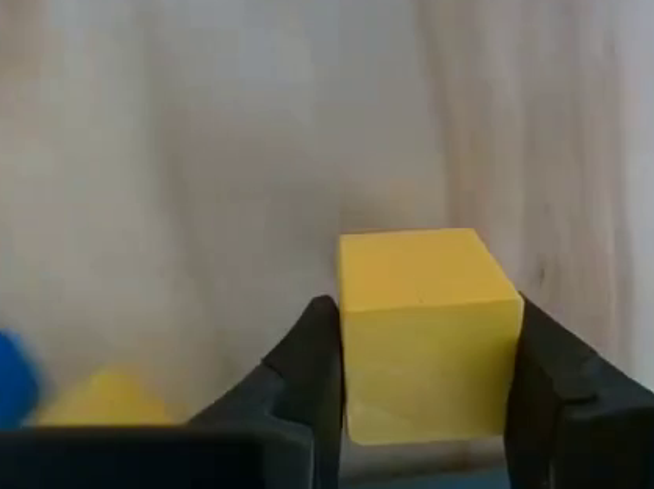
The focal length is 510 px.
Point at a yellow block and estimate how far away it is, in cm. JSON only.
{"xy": [431, 303], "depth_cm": 8.1}
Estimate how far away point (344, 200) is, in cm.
11.7
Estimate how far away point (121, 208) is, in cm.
11.9
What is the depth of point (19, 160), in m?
0.115
